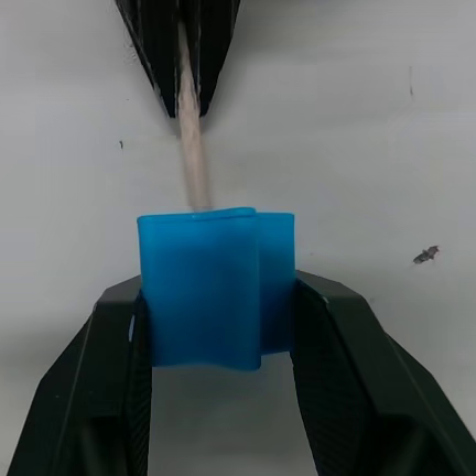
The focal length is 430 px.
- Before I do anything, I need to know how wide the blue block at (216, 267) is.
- Around 0.03 m, I'd say.
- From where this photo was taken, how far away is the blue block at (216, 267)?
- It's roughly 0.08 m from the lens.
